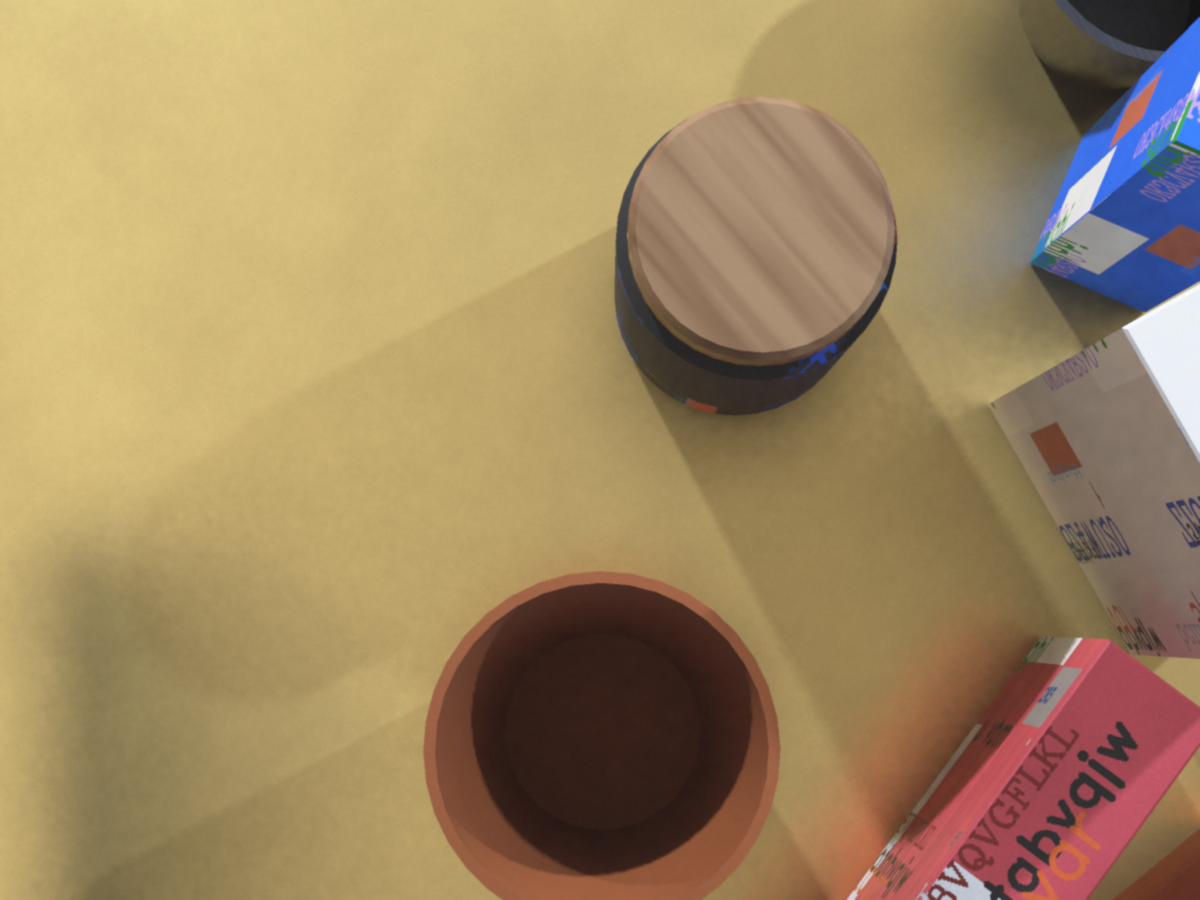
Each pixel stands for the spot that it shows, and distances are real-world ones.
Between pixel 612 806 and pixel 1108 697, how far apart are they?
16.4cm

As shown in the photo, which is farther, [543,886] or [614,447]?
[614,447]

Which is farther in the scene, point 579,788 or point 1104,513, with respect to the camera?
point 579,788

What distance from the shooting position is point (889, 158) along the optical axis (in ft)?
2.383

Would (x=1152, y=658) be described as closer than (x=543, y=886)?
No

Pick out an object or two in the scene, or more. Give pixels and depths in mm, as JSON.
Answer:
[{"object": "cup", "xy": [601, 744], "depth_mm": 710}]

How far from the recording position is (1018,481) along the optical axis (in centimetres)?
71.9

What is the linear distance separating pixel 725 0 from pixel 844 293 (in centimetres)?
17.2

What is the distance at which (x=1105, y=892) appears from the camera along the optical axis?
27.97 inches

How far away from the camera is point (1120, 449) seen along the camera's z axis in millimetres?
593

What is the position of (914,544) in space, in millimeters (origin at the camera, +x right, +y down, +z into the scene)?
(95, 29, 718)

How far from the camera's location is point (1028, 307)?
28.47 inches

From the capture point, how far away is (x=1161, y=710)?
2.020 feet

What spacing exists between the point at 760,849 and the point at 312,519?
167 millimetres

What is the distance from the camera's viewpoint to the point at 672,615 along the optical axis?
25.08 inches

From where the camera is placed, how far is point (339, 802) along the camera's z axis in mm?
713

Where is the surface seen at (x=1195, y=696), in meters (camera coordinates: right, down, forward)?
(0.179, 0.074, 0.714)

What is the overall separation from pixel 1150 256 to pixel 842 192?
0.356ft
